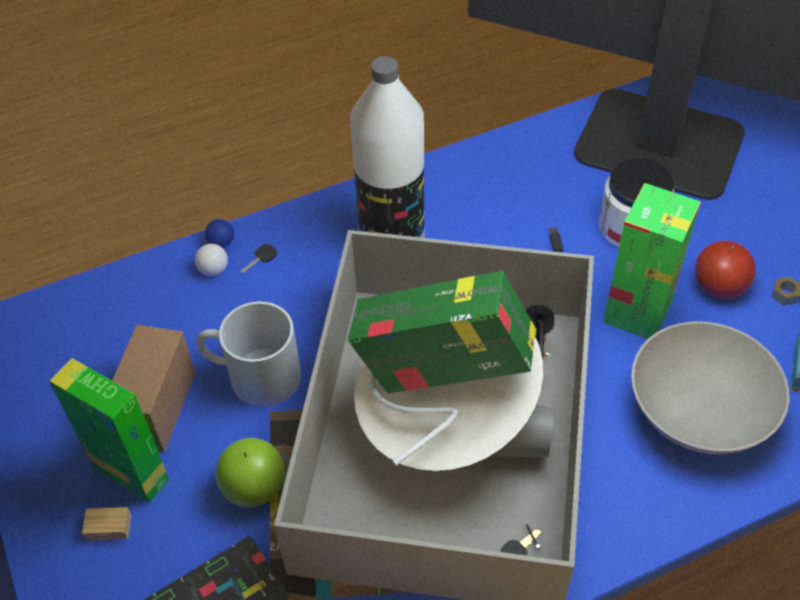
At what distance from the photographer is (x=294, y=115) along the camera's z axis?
282.2 centimetres

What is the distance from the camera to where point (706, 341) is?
51.43 inches

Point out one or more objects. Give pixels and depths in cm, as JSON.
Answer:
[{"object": "ball", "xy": [211, 260], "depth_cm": 140.0}, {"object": "mug", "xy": [257, 341], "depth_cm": 133.8}]

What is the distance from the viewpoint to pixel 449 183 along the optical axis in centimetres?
152.8

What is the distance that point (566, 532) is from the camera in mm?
1136

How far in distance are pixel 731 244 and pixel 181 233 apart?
1545 mm

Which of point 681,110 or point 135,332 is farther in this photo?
point 681,110

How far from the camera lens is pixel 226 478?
117.7cm

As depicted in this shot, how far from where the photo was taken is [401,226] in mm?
1369

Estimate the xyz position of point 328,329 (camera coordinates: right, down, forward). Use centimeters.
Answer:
(-8.2, 3.4, 122.9)

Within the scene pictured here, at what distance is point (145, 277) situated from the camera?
143.3 cm

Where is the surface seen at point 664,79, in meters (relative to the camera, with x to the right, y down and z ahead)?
(0.356, -0.297, 1.439)

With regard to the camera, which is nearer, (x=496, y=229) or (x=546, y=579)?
(x=546, y=579)

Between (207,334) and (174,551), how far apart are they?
253mm

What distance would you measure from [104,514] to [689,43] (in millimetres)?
926

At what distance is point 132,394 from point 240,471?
154 millimetres

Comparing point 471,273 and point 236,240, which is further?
point 236,240

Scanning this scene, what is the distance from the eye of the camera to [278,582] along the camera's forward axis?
3.777ft
